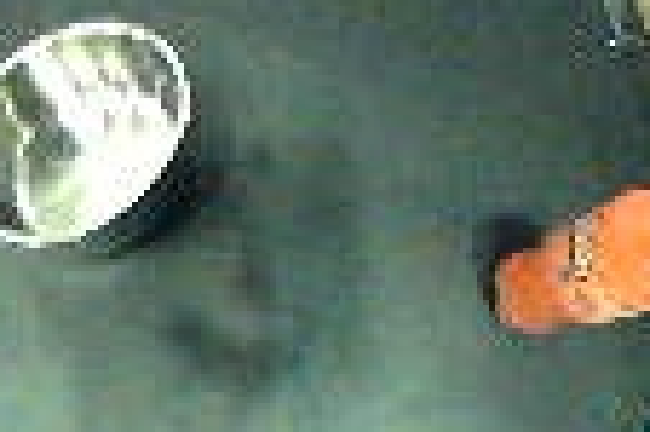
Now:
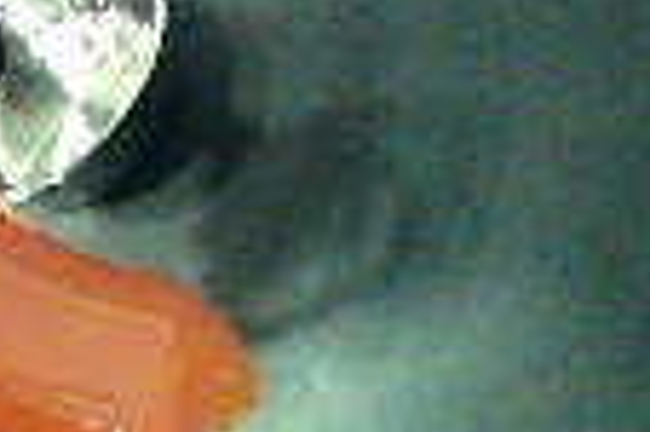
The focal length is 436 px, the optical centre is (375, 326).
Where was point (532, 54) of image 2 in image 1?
[446, 51]
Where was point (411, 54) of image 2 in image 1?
[359, 75]
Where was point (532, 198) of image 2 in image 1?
[486, 154]
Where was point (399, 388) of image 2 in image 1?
[442, 323]
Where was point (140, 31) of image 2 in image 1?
[145, 101]
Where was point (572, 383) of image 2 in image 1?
hidden
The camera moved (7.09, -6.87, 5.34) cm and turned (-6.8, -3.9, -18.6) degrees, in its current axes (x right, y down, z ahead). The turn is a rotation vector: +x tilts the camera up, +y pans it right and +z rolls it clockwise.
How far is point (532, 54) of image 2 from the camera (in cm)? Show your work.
In image 1: (446, 51)
Lens distortion: too large to triangulate
Estimated depth ≈ 34.0 cm
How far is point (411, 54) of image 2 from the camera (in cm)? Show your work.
In image 1: (359, 75)
Lens distortion: too large to triangulate
Estimated depth ≈ 32.2 cm
